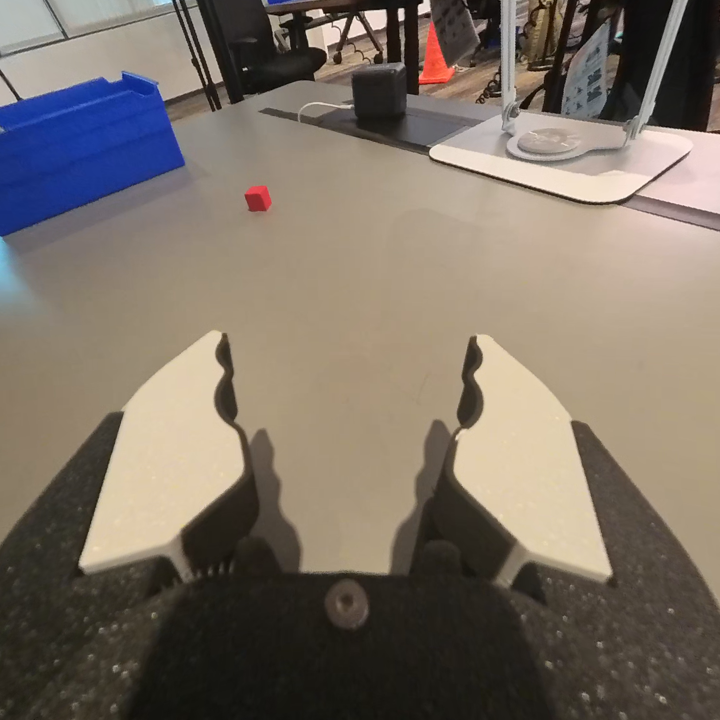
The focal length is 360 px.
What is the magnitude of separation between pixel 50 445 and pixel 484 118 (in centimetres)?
60.2

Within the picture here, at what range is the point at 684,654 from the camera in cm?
5.0

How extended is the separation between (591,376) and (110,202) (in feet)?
1.971

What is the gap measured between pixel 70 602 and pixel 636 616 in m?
0.083

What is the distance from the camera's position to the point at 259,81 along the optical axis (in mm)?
2189

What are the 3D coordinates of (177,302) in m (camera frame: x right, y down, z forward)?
(-0.163, -0.051, 0.312)

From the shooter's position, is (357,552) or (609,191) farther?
(609,191)

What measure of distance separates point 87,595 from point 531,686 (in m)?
0.061

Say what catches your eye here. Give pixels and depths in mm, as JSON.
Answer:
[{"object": "small red cube", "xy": [258, 199], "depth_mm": 393}, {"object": "grey table", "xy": [384, 277], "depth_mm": 295}, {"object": "black box", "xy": [379, 89], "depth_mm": 519}, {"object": "blue bin", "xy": [57, 157], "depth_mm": 440}]

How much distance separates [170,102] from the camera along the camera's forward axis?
4.199 m

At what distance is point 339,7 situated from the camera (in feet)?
6.831

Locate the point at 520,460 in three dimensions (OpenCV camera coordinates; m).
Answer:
(0.034, 0.021, 0.077)

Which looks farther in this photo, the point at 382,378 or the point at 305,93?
the point at 305,93

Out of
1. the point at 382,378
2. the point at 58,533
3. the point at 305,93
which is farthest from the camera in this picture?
the point at 305,93

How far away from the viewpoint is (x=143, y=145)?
490mm

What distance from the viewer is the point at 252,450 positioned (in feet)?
0.677

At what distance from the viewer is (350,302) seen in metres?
0.280

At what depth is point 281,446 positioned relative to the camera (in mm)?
205
